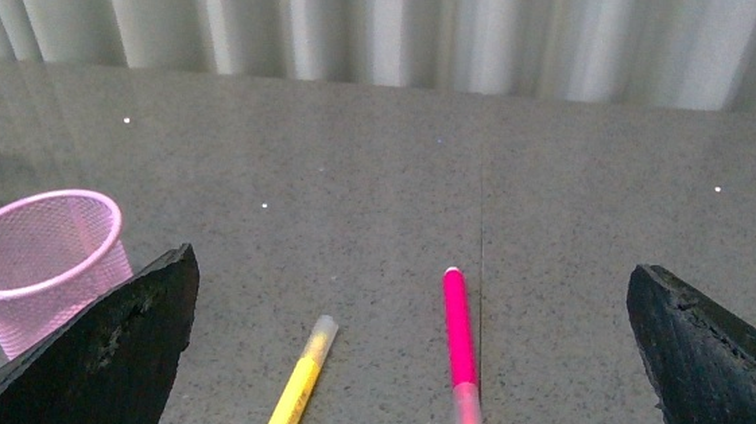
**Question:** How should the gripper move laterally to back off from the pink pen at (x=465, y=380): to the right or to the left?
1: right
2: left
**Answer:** 2

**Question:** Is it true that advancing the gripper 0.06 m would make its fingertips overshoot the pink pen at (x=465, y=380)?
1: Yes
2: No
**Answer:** 2

